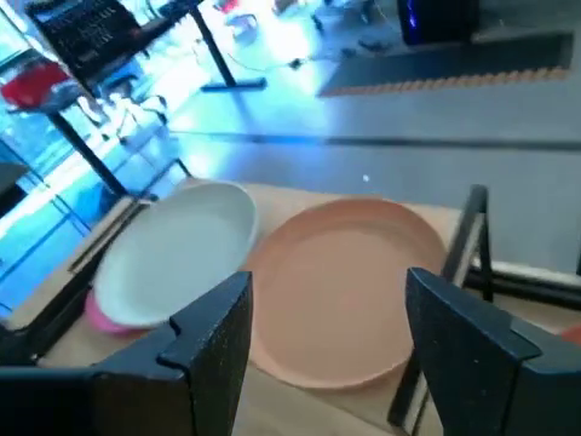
What's the camera depth reading for point x=229, y=130? No need to be exact.

approx. 3.0 meters

Is point x=423, y=139 more than 0.8 meters from where the picture was taken? Return a boolean.

true

Which is nearer to the camera, would you say: point x=350, y=181 or point x=245, y=401?

point x=245, y=401

